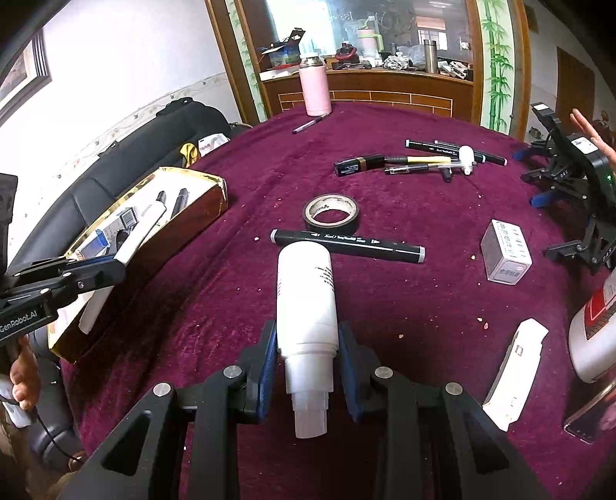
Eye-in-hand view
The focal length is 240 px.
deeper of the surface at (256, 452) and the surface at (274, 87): The surface at (274, 87).
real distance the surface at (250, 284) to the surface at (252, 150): 13.1 in.
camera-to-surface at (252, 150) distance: 16.8 in.
